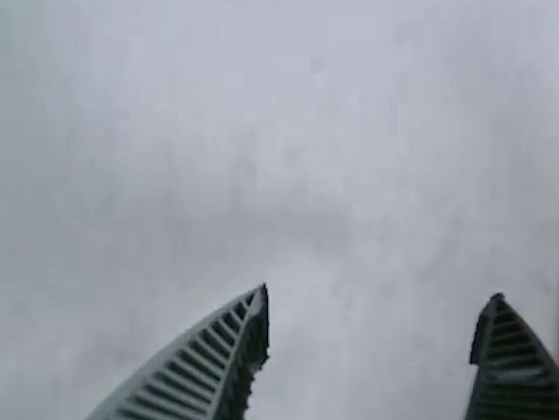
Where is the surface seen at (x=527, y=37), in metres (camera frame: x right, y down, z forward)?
(0.093, -0.064, 0.175)

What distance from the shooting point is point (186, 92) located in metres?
0.158

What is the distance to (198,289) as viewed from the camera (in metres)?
0.153

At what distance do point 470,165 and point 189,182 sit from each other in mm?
99

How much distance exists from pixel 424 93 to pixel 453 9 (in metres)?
0.034

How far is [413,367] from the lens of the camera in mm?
159

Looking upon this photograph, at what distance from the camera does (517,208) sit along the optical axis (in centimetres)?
16.8

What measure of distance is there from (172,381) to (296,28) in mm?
125

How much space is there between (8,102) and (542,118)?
0.186 metres

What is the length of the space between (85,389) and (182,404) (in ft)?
0.259

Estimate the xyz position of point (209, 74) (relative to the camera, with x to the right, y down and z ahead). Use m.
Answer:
(-0.024, -0.046, 0.159)

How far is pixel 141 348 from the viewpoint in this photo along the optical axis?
5.90 inches

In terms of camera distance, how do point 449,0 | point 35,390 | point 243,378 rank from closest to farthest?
point 243,378 < point 35,390 < point 449,0

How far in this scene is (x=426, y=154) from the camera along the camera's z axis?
16.6cm

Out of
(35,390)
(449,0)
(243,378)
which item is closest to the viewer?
(243,378)

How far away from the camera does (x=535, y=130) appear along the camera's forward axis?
0.172 meters

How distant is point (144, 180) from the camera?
154 millimetres

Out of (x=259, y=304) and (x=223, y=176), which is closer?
(x=259, y=304)

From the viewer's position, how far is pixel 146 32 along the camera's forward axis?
15.8cm

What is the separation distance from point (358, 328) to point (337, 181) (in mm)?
50

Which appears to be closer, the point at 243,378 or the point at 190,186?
the point at 243,378

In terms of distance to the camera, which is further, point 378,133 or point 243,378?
point 378,133

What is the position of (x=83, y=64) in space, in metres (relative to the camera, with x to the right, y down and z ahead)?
(-0.065, -0.048, 0.155)
